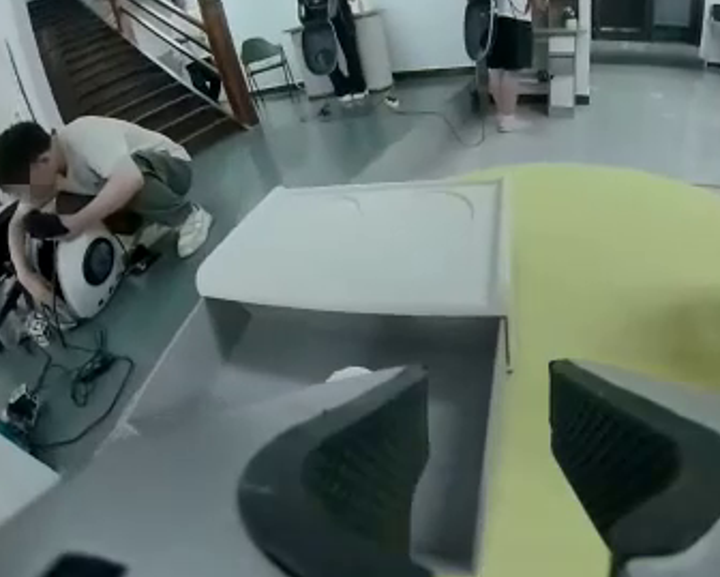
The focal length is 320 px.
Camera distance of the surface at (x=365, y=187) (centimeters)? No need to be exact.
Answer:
Maybe 31 centimeters.
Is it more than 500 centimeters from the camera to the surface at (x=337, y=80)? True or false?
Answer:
False.
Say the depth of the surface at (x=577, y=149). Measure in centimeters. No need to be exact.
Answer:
165 centimeters from the camera.
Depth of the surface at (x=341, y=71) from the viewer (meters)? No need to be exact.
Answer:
I'd estimate 2.48 meters.
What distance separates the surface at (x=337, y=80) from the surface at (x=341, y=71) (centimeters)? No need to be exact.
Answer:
roughly 10 centimeters
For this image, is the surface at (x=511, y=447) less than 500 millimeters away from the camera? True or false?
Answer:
True.
